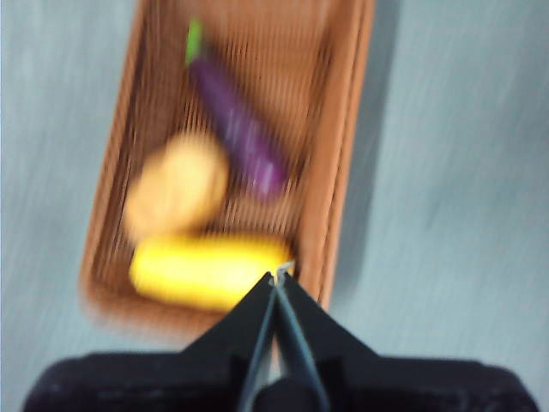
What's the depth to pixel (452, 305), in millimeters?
about 307mm
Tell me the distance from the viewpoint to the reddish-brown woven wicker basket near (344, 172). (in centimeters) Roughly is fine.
about 28cm
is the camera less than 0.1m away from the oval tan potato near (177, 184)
nope
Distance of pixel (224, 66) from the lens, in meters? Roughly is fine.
about 0.36m
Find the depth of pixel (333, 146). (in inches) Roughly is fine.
about 11in
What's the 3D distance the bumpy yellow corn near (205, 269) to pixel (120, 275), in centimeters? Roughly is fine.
about 8cm
